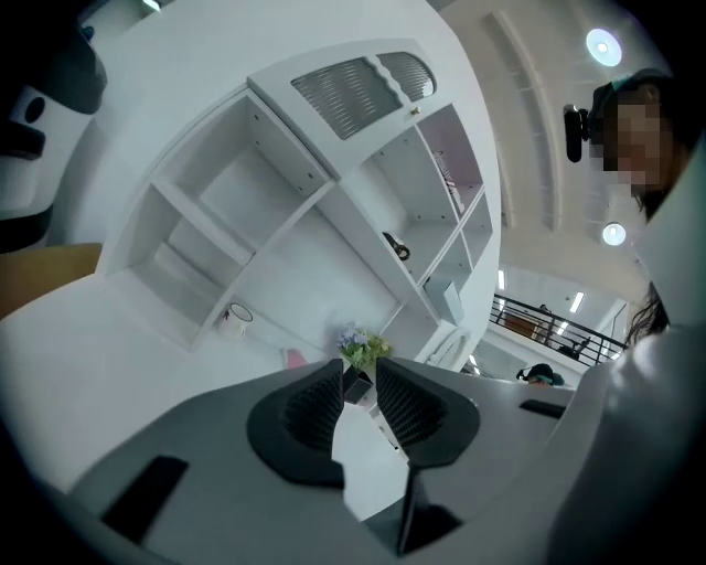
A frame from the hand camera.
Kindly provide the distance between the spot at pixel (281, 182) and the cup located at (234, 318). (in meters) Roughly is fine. Approximately 0.45 meters
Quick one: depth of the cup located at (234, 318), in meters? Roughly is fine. Approximately 0.41 meters
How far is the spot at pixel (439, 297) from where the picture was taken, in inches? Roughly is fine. Approximately 21 inches
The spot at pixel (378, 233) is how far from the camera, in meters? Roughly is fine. Approximately 0.42 meters
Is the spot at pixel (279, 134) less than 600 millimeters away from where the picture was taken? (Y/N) Y
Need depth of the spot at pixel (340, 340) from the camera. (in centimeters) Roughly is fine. Approximately 66 centimeters
